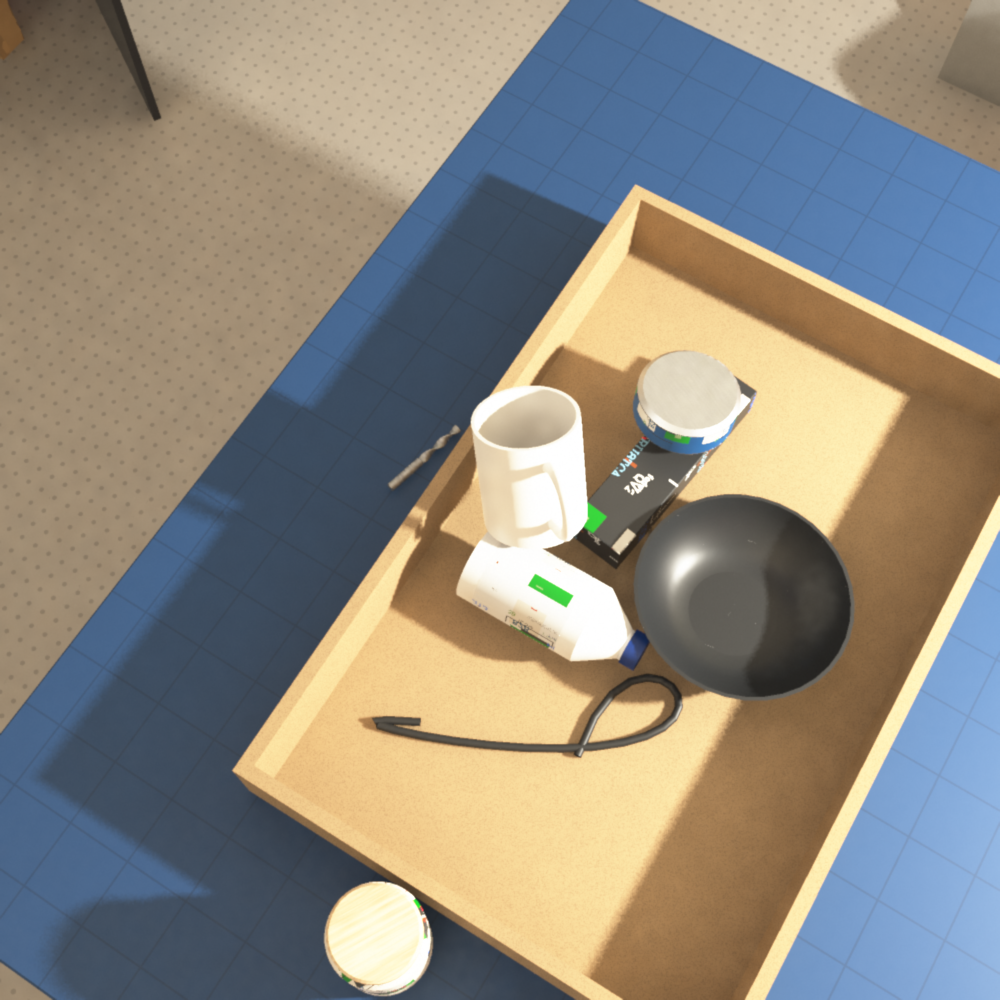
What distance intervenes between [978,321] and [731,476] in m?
0.28

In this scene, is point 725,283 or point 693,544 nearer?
point 693,544

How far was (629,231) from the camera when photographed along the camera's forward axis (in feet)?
3.93

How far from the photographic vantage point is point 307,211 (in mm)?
2343

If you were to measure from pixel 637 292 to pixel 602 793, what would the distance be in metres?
0.45

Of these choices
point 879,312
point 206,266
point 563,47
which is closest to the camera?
point 879,312

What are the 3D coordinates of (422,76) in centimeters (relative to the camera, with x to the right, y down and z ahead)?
(-14.1, -77.0, 245.9)

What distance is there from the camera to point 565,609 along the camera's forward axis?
1.04 meters

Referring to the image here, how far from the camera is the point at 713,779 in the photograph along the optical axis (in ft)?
3.44

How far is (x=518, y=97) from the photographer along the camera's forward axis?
4.298 ft

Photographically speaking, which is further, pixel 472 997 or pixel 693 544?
pixel 693 544

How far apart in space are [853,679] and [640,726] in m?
0.18

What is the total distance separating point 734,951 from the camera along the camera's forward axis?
1.00m

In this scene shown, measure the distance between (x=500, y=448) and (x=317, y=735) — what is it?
275mm

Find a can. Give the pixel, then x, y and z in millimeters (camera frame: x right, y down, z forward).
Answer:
(686, 402), at (150, -79, 1090)

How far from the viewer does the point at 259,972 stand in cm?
99.6

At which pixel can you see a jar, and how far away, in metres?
(378, 939), 0.911 metres

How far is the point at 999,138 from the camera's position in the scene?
2.41m

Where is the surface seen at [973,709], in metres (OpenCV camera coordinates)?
(0.377, 0.167, 1.076)
